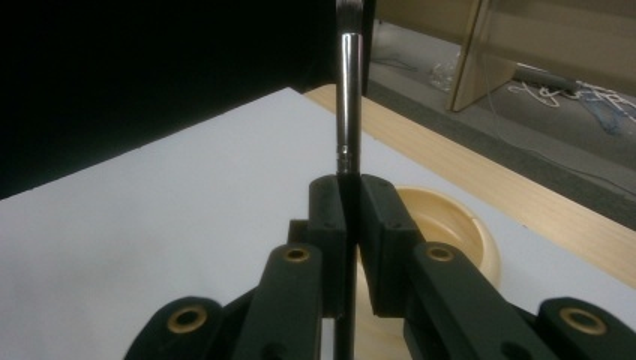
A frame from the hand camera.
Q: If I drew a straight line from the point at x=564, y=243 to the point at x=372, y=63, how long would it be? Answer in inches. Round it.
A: 82in
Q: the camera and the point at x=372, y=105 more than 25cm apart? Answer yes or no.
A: yes
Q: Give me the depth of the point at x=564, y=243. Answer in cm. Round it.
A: 33cm
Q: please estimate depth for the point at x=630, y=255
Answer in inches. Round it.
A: 12in
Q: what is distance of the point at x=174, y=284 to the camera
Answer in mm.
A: 284mm
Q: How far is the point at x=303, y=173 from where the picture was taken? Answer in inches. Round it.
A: 15in
